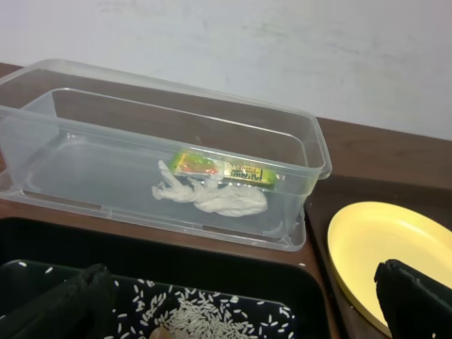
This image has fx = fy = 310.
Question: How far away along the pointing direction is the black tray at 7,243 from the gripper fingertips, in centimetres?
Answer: About 11.5cm

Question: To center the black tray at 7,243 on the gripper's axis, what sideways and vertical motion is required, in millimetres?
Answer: Left: 183mm, down: 83mm

